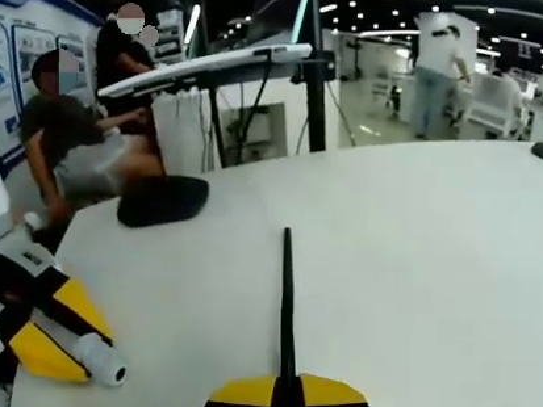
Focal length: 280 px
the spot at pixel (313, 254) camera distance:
0.20 meters
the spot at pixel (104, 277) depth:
0.19 meters
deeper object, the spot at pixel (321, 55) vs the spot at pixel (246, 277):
The spot at pixel (321, 55)
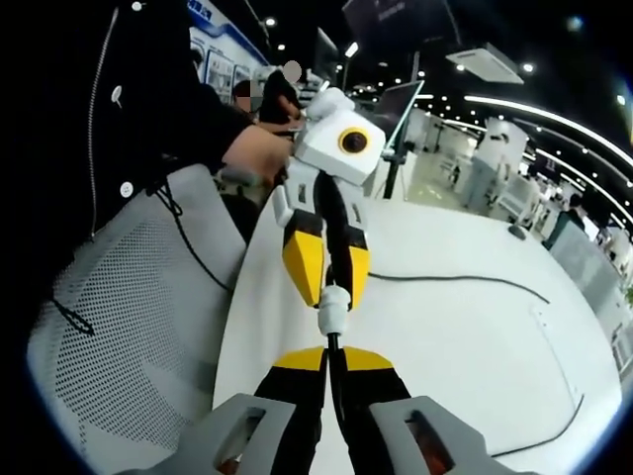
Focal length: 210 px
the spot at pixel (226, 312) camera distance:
0.26 meters
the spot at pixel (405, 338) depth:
0.24 meters
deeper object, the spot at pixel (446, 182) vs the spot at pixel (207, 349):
The spot at pixel (446, 182)
